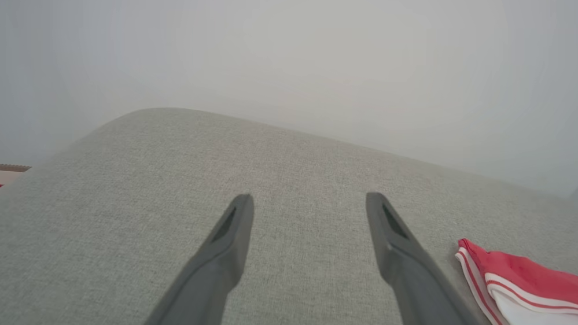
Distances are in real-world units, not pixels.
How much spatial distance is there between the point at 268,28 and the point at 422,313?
0.552 metres

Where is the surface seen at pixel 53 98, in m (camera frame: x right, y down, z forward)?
(-0.537, -0.147, 0.675)

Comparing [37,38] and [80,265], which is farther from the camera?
[37,38]

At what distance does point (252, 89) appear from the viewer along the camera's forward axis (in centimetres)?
60.2

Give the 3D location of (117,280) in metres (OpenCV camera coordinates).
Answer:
(-0.117, 0.081, 0.204)

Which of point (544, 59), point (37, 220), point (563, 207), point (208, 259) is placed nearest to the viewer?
point (208, 259)

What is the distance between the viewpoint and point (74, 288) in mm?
197

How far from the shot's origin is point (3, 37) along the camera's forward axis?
61.9 cm

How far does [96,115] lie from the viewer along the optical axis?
69.3 centimetres

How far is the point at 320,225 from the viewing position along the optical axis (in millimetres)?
267

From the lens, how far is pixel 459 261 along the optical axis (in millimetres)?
251

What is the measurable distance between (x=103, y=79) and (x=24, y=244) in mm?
526

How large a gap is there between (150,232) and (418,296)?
0.227m

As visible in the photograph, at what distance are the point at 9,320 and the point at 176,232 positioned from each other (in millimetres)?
107

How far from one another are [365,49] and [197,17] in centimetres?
32.1

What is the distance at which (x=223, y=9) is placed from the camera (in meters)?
0.524

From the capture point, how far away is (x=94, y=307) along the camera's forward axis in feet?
0.614

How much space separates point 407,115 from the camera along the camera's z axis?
0.586 metres

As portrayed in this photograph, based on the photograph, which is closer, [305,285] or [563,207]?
[305,285]

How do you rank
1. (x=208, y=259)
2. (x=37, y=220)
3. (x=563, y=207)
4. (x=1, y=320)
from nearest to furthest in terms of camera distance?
1. (x=208, y=259)
2. (x=1, y=320)
3. (x=37, y=220)
4. (x=563, y=207)

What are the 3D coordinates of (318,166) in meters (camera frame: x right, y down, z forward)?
(0.037, 0.006, 0.354)

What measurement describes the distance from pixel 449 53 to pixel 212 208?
50.5 centimetres

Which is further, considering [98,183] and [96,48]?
[96,48]
